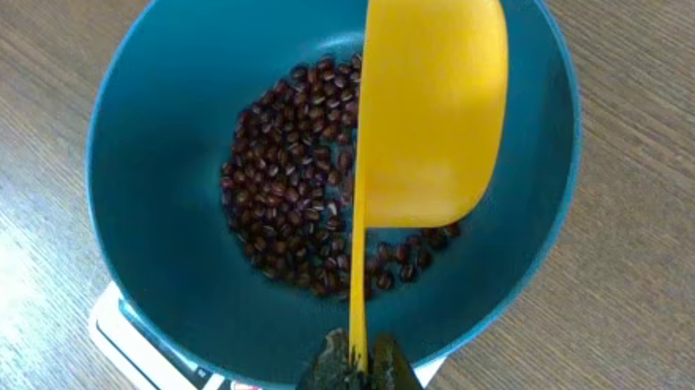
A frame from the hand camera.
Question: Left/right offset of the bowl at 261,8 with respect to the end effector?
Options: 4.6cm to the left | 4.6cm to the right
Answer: 4.6cm to the left

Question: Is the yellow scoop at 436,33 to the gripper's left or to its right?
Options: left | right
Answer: right

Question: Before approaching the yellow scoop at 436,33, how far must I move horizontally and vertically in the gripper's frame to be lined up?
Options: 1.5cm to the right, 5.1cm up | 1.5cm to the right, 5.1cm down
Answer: 1.5cm to the right, 5.1cm up

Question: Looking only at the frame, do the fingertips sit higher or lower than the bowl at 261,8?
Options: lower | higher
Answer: lower

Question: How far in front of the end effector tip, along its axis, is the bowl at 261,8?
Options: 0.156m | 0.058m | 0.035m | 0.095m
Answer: 0.156m

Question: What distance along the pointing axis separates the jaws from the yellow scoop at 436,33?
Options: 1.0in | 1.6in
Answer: 1.6in

